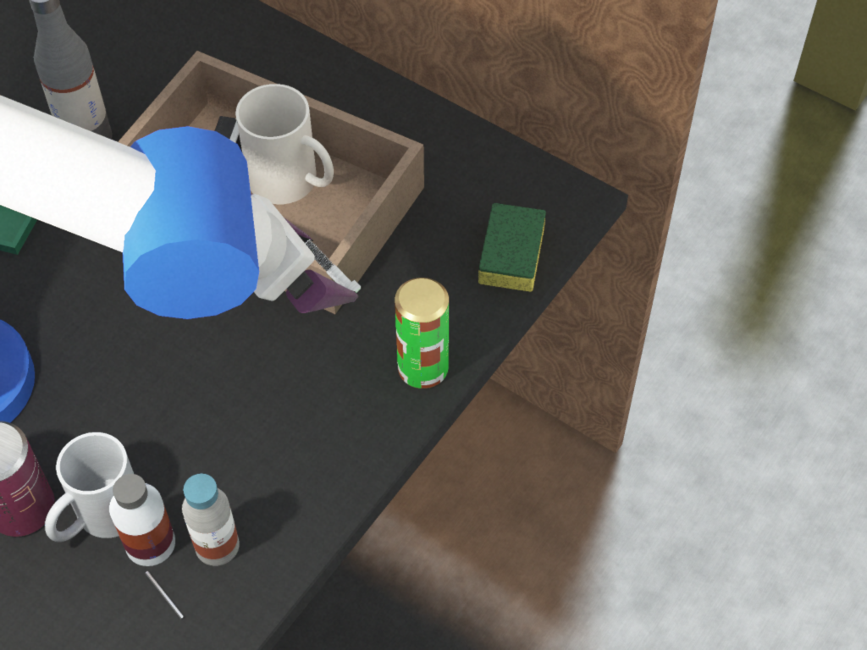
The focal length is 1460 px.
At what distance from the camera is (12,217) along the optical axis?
1649mm

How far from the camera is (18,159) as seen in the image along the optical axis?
45.10 inches

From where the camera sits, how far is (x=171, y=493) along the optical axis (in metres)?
1.460

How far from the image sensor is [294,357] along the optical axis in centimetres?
154.8

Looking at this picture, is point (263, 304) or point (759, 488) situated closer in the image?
point (263, 304)

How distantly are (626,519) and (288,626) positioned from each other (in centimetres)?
98.5

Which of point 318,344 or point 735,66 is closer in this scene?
point 318,344

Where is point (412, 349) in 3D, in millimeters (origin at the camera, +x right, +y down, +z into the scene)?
(-21, 25, 1462)

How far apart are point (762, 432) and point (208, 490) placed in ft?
4.204

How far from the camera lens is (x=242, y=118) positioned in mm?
1609

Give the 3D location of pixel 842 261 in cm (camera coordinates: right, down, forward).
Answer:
(71.8, -11.2, 256.0)

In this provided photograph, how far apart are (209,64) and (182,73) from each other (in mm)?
33

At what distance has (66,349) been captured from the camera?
1.555 m

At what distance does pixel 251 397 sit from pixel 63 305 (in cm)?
24.1

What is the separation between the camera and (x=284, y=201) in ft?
5.425

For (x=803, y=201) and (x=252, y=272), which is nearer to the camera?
(x=252, y=272)

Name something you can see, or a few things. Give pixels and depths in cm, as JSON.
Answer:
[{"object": "mug", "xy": [283, 156], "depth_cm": 159.0}]

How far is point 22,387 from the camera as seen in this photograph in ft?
4.902
